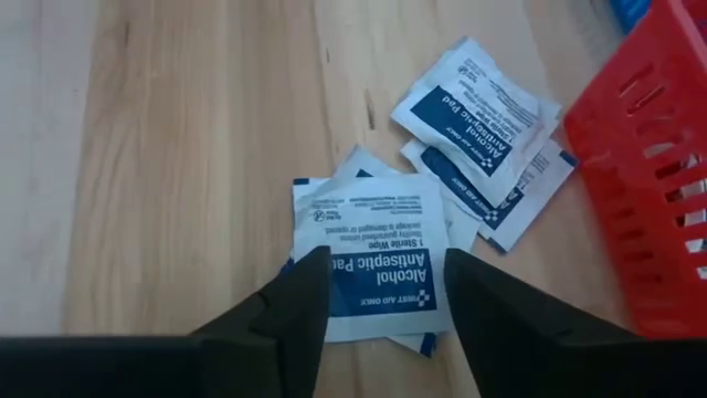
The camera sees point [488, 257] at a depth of 115 millimetres.
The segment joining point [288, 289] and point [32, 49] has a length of 111 millimetres.
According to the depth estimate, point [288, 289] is 77 millimetres from the camera.
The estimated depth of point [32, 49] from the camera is 108 millimetres.
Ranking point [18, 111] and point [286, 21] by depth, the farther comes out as point [286, 21].
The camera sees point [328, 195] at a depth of 110 millimetres.
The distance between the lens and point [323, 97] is 122 millimetres.
